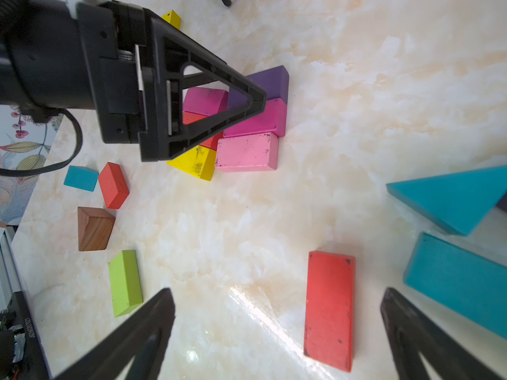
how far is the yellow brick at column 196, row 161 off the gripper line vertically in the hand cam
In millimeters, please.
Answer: up 8 mm
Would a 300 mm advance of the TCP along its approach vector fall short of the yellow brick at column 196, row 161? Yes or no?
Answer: no
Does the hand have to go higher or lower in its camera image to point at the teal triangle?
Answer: up
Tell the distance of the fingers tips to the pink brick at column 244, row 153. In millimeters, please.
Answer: 125 mm
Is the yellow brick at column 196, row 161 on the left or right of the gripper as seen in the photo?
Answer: left
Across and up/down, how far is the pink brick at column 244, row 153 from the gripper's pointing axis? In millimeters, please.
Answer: left 30 mm; up 24 mm
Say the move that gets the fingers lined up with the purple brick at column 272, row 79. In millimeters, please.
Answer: left 6 mm; up 79 mm
